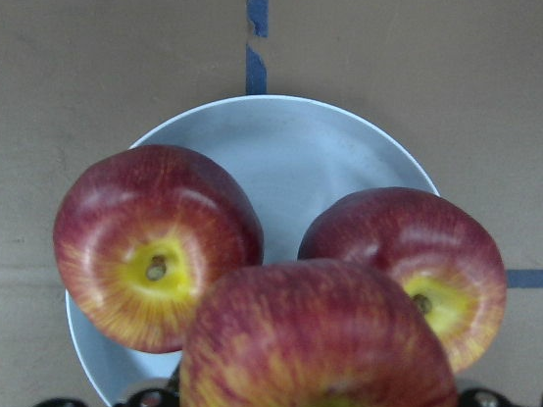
Q: Sideways adjustment for the plate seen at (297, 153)?
A: 0.8 cm right
Q: How distant is the apple seen at (156, 220) from the gripper fingertips?
1) 12.7 cm
2) 6.5 cm
A: 2
Q: How far to go forward till I'm level with the plate?
1) 1.9 cm
2) 11.6 cm
3) 3.5 cm
4) 6.3 cm
A: 4
